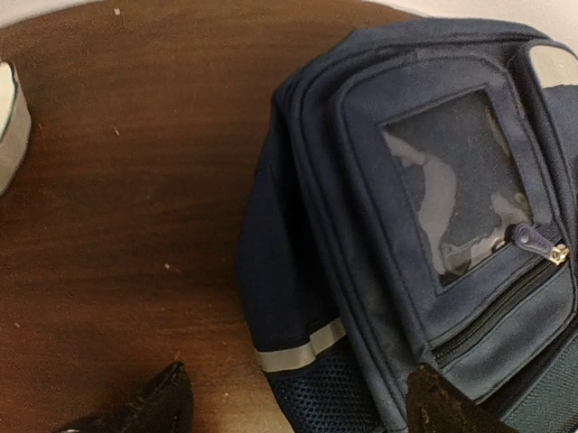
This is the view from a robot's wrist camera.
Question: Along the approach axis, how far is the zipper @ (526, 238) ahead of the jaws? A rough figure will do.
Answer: approximately 5 centimetres

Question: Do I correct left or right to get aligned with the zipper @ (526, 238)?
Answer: right

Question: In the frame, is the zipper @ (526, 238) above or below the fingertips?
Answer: above

